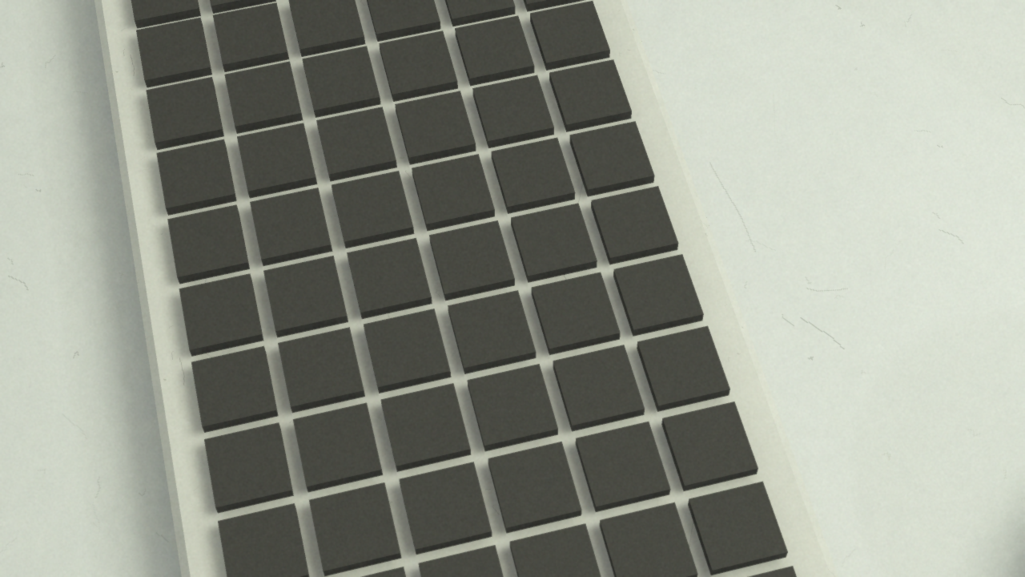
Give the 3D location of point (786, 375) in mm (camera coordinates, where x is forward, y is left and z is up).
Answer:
(368, -62, -20)

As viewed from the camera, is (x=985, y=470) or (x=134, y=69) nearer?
(x=985, y=470)

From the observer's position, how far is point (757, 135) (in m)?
0.402

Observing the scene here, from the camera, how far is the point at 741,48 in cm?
41.6

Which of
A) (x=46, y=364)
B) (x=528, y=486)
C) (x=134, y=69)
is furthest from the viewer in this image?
(x=134, y=69)

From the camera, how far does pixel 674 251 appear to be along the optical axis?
1.210 ft

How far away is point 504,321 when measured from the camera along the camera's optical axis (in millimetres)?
357

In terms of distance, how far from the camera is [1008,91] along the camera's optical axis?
1.338 ft

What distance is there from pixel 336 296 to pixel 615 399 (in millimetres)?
66

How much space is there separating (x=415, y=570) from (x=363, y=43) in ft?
0.451

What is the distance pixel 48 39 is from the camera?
0.420 meters

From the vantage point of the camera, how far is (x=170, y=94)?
0.389 meters

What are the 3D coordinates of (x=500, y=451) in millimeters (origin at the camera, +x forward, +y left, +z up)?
(344, 3, -34)

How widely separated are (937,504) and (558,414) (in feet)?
0.277

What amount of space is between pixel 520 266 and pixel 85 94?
0.126 metres

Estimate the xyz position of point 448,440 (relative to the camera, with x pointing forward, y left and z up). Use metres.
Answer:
(0.342, 0.014, -0.032)

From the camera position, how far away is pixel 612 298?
0.363 meters

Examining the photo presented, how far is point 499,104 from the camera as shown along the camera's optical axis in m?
0.387

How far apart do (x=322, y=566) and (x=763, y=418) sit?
3.86 inches

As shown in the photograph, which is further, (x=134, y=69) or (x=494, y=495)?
(x=134, y=69)

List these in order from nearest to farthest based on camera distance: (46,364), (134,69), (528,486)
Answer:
(528,486), (46,364), (134,69)

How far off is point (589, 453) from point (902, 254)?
97 mm

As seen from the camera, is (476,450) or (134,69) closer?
(476,450)
